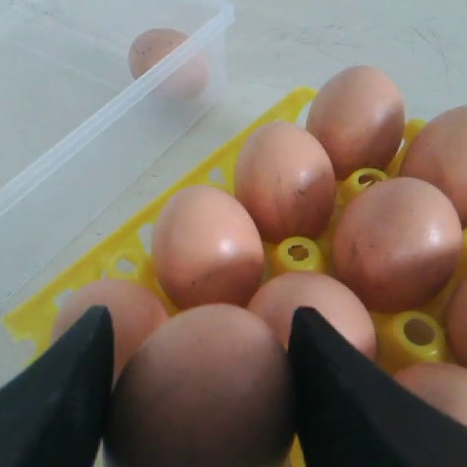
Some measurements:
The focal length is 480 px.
**Is the gap between the fingertips and the brown egg located at x=200, y=388 smaller than 0.6 inches?**
no

